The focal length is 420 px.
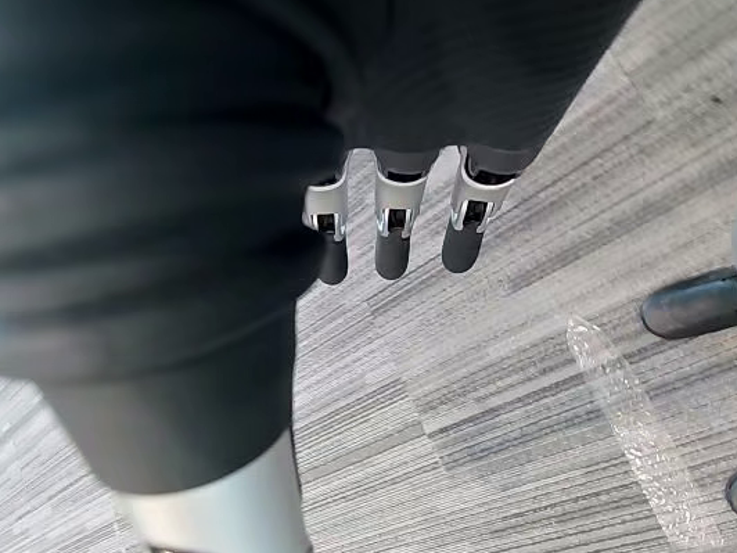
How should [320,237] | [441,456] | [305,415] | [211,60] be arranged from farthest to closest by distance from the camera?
[305,415] > [441,456] > [320,237] > [211,60]

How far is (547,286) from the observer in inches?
22.82

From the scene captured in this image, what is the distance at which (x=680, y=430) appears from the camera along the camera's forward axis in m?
0.501

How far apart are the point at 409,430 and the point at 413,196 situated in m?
0.601

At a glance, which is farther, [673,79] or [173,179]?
[673,79]

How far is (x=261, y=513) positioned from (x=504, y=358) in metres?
0.594

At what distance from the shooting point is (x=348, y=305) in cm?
74.8

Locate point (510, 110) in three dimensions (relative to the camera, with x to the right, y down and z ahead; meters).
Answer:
(0.030, -0.035, 0.091)

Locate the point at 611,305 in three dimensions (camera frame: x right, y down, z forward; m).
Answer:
(0.311, 0.038, 0.536)

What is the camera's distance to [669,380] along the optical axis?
50.9cm

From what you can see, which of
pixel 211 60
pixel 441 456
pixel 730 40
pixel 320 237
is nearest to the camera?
pixel 211 60

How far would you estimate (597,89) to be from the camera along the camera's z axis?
557mm

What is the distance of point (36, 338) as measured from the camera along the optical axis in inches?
1.83

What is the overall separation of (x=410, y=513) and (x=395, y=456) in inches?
3.82

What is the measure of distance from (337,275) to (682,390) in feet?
1.721

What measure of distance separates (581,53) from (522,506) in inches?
26.25

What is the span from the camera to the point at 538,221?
0.588m

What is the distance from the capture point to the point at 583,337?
1.820 feet

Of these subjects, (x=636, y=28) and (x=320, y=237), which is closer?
(x=320, y=237)

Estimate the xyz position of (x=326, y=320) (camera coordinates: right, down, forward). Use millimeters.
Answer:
(-77, 83, 774)

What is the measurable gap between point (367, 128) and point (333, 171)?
1.04 inches

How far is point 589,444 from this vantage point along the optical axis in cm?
55.1

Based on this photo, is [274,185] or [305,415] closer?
[274,185]
